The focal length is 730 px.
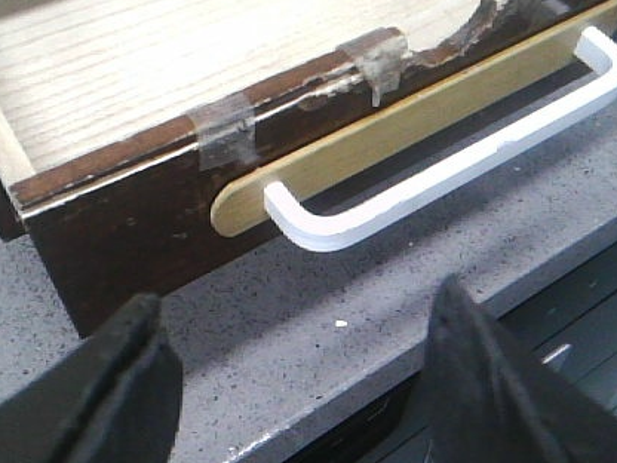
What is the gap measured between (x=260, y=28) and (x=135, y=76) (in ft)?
0.220

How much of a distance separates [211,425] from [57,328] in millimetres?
100

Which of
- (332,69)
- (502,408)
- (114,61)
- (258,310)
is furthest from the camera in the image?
(258,310)

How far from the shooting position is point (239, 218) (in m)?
0.261

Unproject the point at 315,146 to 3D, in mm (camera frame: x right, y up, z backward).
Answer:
(2, 30, -258)

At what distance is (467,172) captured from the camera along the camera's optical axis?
0.270 m

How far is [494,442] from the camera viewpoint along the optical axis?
95 millimetres

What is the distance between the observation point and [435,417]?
0.119m

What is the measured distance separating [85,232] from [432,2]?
230 mm

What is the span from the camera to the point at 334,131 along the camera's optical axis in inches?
10.22

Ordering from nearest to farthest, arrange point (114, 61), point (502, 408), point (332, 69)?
point (502, 408)
point (332, 69)
point (114, 61)

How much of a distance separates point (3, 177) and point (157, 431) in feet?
0.496

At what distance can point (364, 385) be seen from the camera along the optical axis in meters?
0.384

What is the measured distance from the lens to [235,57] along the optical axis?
1.138ft

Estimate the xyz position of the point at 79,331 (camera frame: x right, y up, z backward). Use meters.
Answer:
(-0.081, -0.035, -0.262)

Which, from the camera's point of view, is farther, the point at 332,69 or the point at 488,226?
the point at 488,226

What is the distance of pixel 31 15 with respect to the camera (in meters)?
0.367

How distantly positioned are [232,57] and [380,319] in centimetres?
15.9

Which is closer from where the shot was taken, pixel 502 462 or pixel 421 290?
pixel 502 462

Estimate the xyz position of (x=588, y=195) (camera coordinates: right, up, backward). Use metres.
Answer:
(0.168, 0.022, -0.438)

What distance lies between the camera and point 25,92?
33.6 centimetres

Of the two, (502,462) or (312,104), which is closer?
(502,462)

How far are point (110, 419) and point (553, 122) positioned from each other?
0.234 meters
